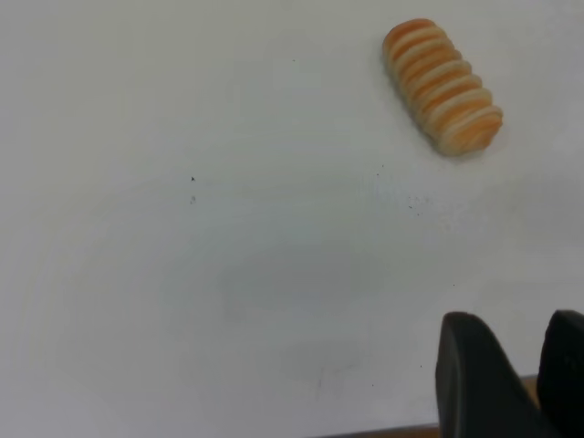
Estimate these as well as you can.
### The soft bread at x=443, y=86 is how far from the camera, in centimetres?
48.5

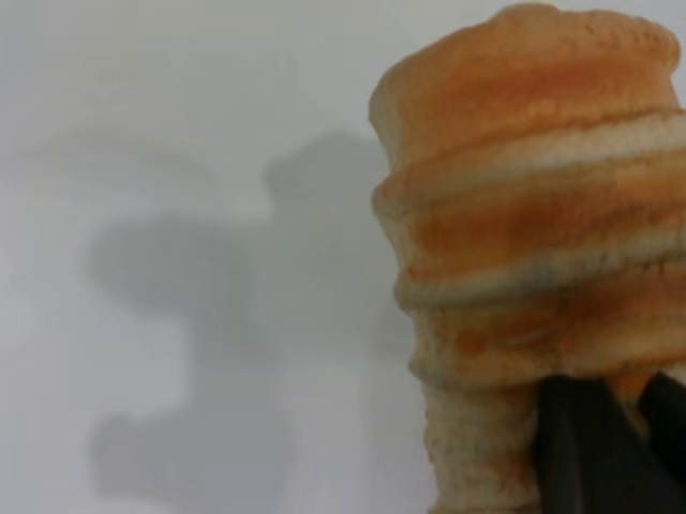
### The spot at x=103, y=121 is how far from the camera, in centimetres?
22.8

